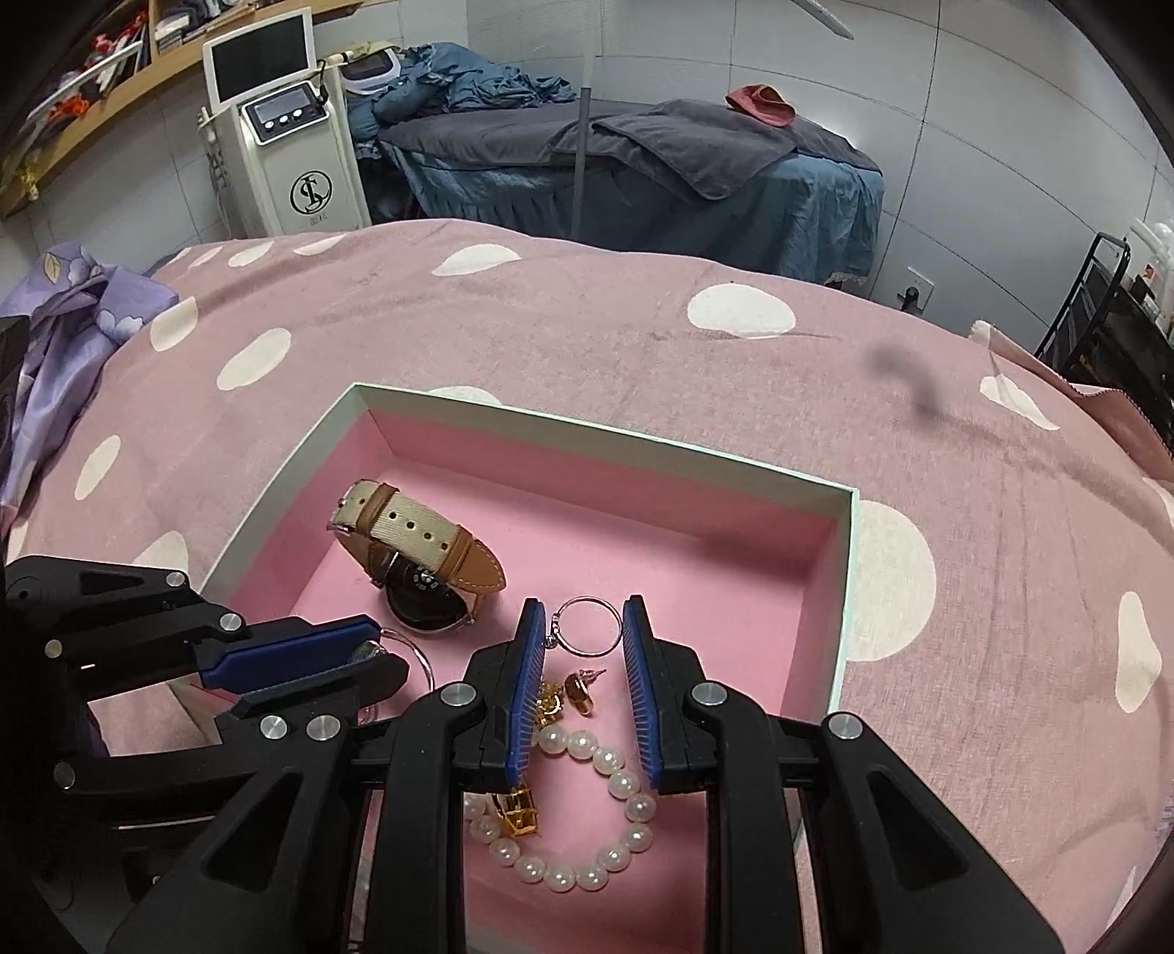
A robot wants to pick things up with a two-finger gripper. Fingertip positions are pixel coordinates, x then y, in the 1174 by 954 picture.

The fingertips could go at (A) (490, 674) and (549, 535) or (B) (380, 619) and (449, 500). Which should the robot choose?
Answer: B

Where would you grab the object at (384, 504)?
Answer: [[395, 643], [441, 484]]

